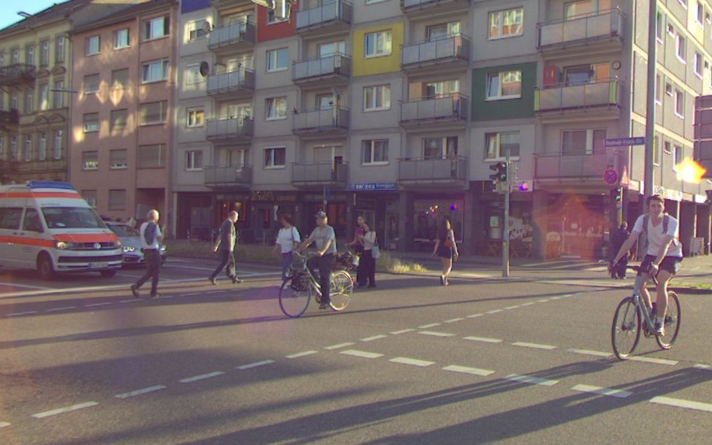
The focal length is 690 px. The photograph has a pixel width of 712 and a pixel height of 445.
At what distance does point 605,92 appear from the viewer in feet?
92.8

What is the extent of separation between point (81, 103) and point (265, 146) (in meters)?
20.5

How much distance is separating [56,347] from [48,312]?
142 inches

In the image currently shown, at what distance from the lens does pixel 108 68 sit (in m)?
52.2

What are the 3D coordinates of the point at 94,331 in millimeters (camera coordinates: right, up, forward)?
(-3584, -1438, 9568)

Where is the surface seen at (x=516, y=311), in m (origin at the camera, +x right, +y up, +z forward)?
(2.67, -1.42, 11.40)

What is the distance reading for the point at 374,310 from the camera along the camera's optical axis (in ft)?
37.6

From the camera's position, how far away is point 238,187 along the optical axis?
43.1 m

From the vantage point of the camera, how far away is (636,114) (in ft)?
95.1

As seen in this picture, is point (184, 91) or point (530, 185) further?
point (184, 91)

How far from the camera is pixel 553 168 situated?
98.0ft

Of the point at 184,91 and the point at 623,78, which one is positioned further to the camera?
the point at 184,91

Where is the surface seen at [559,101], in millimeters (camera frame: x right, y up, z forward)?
(8835, 5045, 29714)

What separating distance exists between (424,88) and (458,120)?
9.81ft

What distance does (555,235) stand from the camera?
33836mm

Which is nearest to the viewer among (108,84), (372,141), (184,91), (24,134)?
(372,141)

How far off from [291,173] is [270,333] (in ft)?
103

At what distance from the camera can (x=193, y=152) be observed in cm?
4609

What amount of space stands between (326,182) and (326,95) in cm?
522

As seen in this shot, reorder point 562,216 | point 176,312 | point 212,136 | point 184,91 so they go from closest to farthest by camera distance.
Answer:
point 176,312, point 562,216, point 212,136, point 184,91

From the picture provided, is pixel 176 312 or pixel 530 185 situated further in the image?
pixel 530 185

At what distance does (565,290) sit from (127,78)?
4302 cm

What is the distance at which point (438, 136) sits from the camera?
38.5 meters
